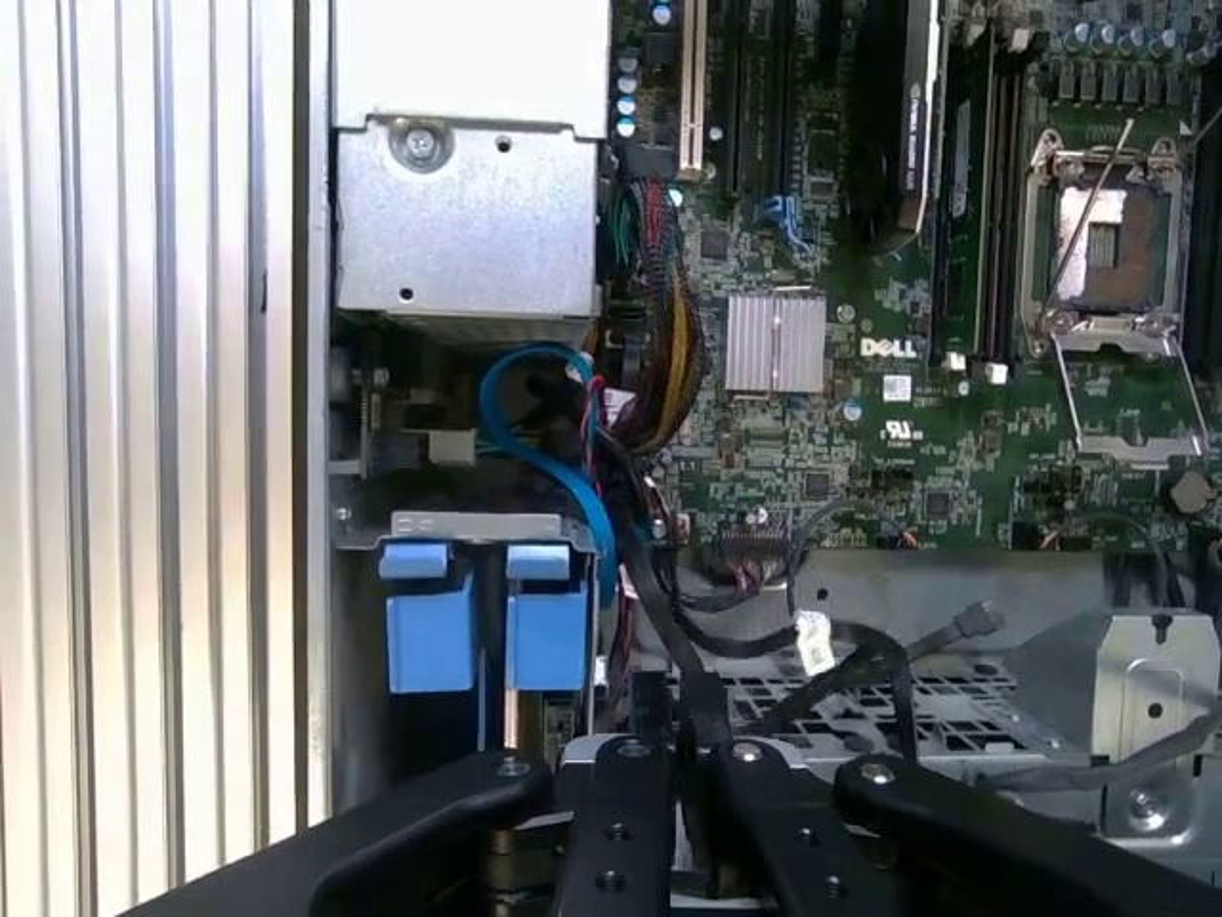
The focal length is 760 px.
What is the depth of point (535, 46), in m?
0.180
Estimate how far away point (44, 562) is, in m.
0.338
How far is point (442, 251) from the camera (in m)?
0.183
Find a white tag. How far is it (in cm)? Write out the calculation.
Location: (812, 625)
Edges: (810, 612), (819, 673)
Span in pixels = √((819 - 810)² + (673 - 612)²) = 62 px
Physical span ≈ 2.0 cm
Distance = focal length × physical span / span in pixels = 760 × 2.0 / 62 = 24.5 cm
